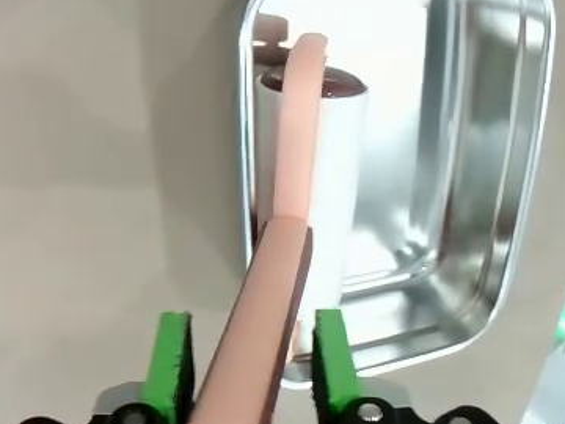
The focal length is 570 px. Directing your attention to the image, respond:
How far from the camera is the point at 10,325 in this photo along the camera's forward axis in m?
0.260

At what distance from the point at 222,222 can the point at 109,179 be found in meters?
0.057

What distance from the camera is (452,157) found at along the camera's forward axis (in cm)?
27.8

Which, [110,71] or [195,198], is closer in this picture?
[110,71]

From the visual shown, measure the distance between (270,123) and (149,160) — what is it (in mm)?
72

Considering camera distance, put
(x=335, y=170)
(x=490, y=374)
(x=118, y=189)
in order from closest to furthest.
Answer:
(x=335, y=170), (x=118, y=189), (x=490, y=374)

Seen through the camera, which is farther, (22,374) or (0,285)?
(22,374)

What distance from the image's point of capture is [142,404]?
10.6 centimetres

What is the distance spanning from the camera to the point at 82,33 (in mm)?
208

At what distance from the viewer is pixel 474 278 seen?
0.276m

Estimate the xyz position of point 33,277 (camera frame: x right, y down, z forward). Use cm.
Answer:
(-11.7, 3.2, 25.1)

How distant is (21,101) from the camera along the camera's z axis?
212 millimetres

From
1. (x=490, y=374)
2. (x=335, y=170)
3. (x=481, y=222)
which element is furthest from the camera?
(x=490, y=374)

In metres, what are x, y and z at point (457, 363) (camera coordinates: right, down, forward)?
(0.121, 0.104, 0.371)

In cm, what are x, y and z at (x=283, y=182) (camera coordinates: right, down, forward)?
(0.0, -1.0, 19.4)

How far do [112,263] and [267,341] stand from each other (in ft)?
0.471

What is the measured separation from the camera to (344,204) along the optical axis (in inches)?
8.93

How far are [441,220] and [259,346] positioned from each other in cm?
18.5

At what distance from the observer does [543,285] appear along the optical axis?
1.181 ft

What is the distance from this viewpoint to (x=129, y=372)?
0.294 m

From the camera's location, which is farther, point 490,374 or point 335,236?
point 490,374

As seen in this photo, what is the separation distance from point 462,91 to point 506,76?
1.25 inches

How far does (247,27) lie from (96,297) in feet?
0.523
